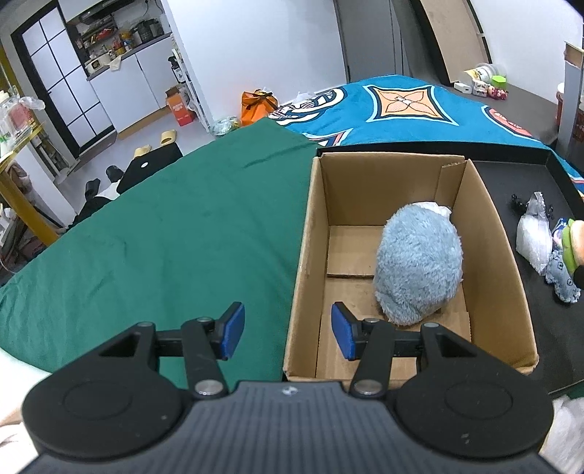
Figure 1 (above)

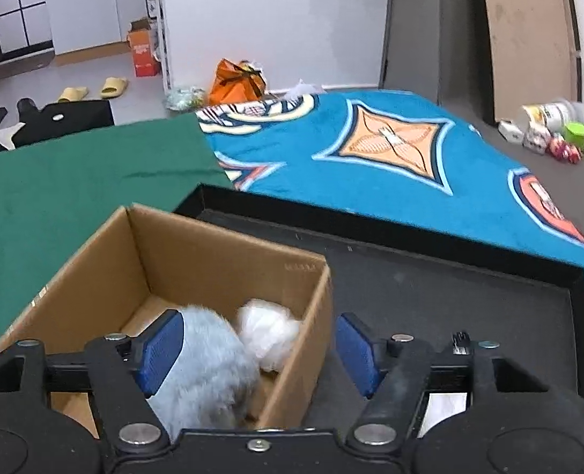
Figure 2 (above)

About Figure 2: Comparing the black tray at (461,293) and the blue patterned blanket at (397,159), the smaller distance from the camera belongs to the black tray.
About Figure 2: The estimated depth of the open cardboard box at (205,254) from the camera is 10.5 in.
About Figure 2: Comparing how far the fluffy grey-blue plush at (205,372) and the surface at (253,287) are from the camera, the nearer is the fluffy grey-blue plush at (205,372).
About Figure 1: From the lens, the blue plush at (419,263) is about 7.0 in away.
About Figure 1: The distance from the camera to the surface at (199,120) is 67.9 in.
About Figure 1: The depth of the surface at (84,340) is 12.1 in.
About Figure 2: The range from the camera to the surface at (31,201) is 17.5 in.
